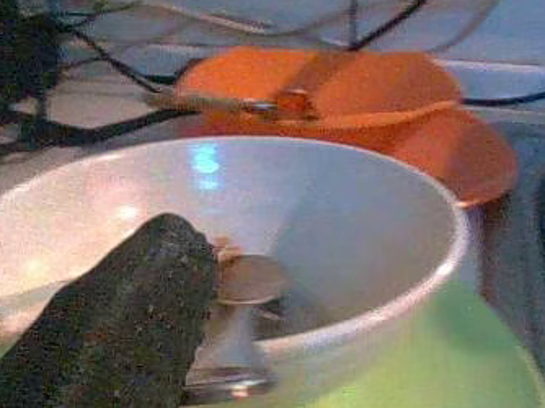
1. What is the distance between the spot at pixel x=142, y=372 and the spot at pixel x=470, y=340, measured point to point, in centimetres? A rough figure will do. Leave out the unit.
20
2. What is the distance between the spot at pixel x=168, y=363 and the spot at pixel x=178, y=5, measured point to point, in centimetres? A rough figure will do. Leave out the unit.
57
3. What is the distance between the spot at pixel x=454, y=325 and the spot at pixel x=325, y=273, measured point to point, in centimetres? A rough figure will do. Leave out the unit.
6
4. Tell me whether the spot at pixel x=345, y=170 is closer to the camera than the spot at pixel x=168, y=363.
no
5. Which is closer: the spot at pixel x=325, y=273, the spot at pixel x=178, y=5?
spot at pixel x=325, y=273
